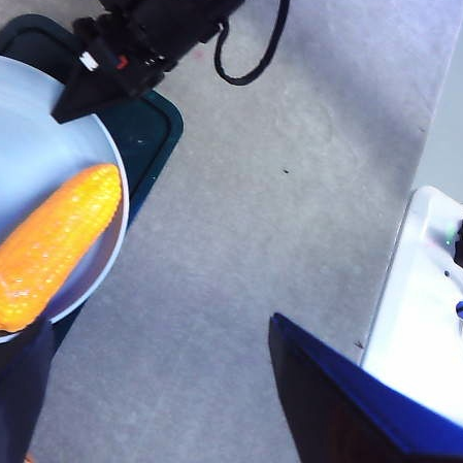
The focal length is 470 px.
Taking leftward in the camera view as positive, is the sideways position of the corn minus that of the gripper positive or negative?
[1] negative
[2] positive

2

To put the corn at the image centre by sliding the object itself, should it move right or left?
[1] right
[2] left

1

